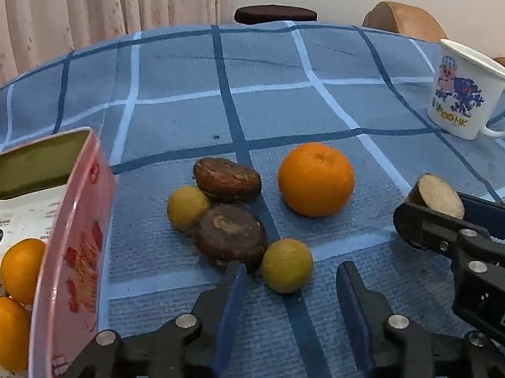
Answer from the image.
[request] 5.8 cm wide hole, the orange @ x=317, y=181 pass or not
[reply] yes
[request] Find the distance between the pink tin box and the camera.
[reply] From the lens, the pink tin box is about 16 cm away.
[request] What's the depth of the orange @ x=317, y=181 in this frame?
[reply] Relative to the camera, the orange @ x=317, y=181 sits at a depth of 15 cm.
